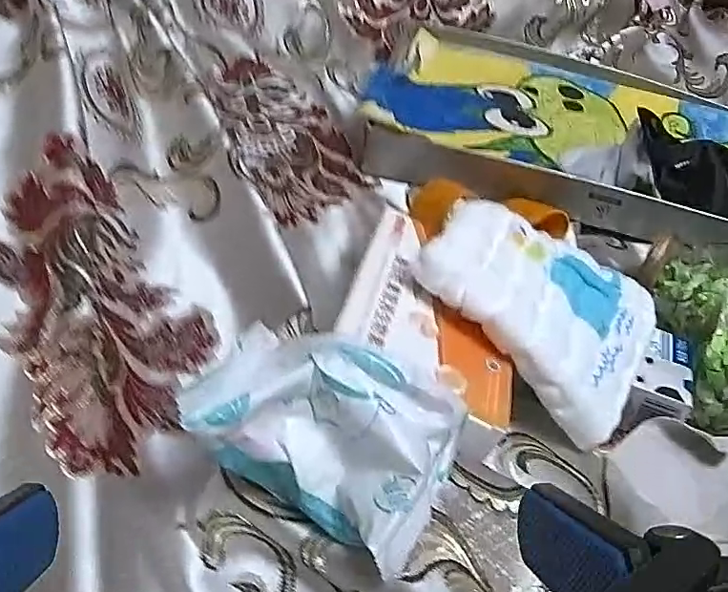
**Question:** distance from camera to the point at x=396, y=110 in mm? No need to be exact.
**Answer:** 529

**Question:** The point at x=526, y=591 vs the point at x=622, y=279: is the first one nearer the camera? Return a boolean.
**Answer:** true

**Question:** In the actual world, the point at x=622, y=279 is how far from the point at x=130, y=388 in mm? No need to be exact.
**Answer:** 245

**Question:** what depth is the point at x=130, y=388 at
[mm] No need to be exact.
**Answer:** 264

